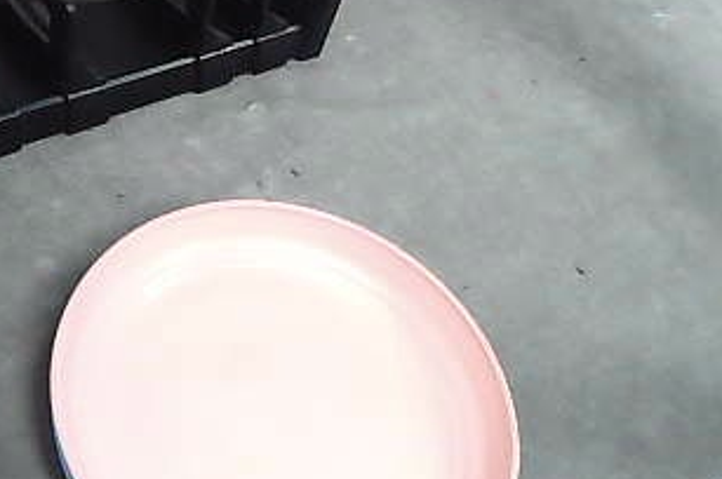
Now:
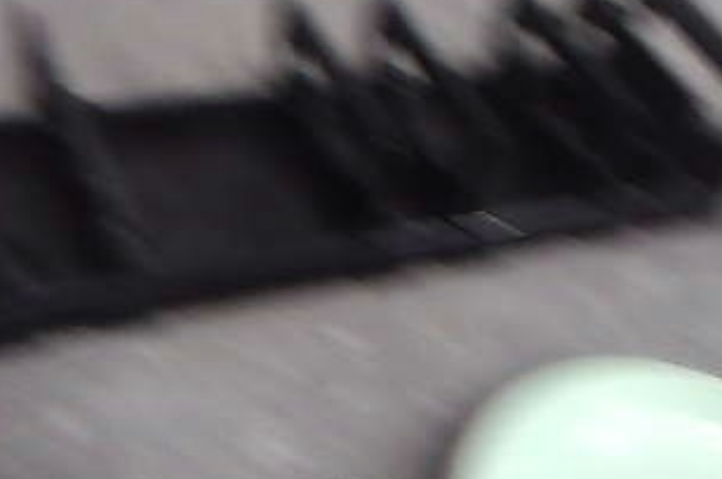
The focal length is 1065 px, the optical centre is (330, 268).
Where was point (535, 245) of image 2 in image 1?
[141, 101]
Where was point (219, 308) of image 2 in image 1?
out of view
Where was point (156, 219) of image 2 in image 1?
out of view
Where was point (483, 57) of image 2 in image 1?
out of view
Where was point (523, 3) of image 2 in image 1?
out of view
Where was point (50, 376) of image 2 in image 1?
out of view
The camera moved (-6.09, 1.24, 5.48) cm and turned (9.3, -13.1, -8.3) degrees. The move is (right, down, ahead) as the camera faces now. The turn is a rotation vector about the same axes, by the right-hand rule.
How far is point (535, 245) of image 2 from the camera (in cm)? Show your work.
Same point in image 1: (141, 101)
Lens distortion: small
With the camera's turn undone = (141, 101) rotated by (-9.3, 13.1, 8.3) degrees = (400, 269)
Disparity in x = 400 - 535 = -135 px
Pixels from centre = 400 - 330 = 70 px
Depth = (focal length * move right - pixels from centre * move ahead) / disparity = (1065 * (-6.09) - 70 * 5.48) / (-135) = (-6485.85 - 383.6) / (-135) = -6869.45 / (-135) = 50.9 cm
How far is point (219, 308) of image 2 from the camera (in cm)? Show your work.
Same point in image 1: out of view, so can't triangulate
Depth: about 44.8 cm
